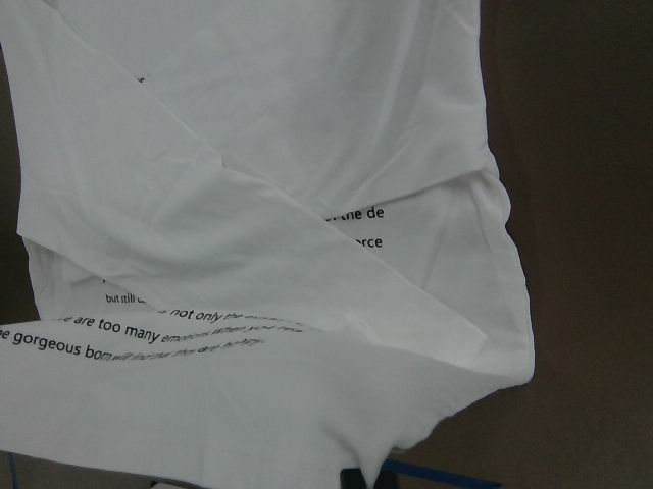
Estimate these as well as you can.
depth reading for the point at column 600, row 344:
0.310 m
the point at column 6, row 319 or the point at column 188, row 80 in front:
the point at column 188, row 80
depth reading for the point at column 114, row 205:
0.466 m
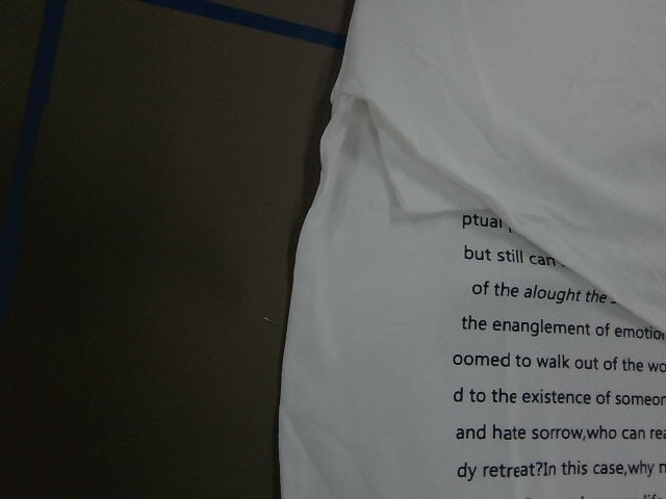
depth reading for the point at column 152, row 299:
0.268 m
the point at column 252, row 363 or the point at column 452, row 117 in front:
the point at column 252, row 363
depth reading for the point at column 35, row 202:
0.260 m
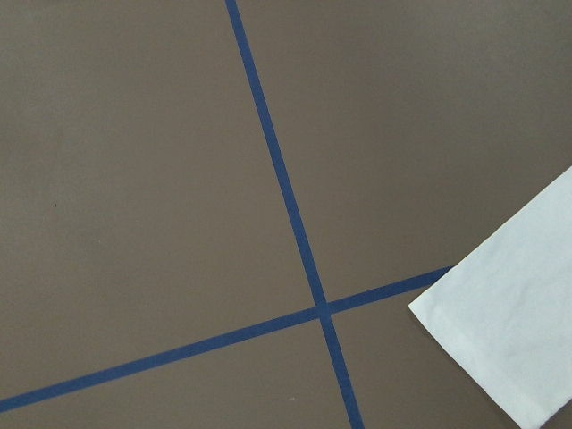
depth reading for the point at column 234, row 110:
0.390 m
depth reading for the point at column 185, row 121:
0.391 m
